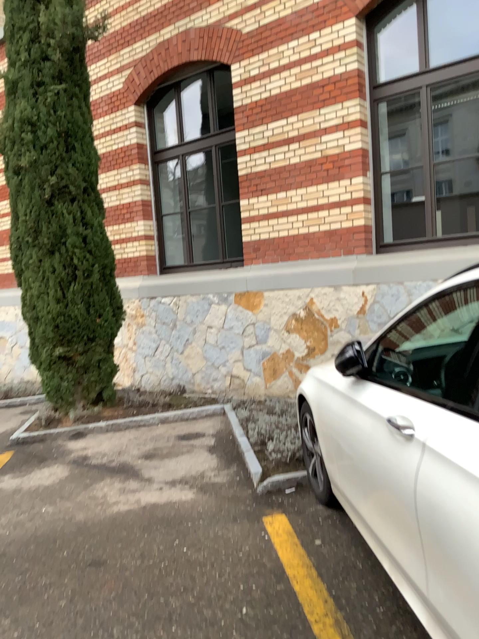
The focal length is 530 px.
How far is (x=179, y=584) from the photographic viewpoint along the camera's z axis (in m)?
2.63

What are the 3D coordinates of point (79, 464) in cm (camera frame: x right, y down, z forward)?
(-139, 133, 463)

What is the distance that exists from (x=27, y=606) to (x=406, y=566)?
184 cm

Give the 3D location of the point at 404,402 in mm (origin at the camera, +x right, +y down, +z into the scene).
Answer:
(597, 322, 1907)

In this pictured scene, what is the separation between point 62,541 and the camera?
3.21 meters

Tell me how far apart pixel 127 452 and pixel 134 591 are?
7.67 feet

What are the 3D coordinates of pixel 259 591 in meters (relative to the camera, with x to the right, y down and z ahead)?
(0.10, 1.32, 2.51)

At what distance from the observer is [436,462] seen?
5.00ft

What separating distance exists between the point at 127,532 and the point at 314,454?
4.10ft

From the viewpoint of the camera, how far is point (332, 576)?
2.56m

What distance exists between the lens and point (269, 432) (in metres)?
4.37

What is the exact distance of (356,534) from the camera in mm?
2873

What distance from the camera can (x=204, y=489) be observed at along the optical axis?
3838mm

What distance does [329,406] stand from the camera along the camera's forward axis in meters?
2.78

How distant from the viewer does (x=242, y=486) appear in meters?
3.82
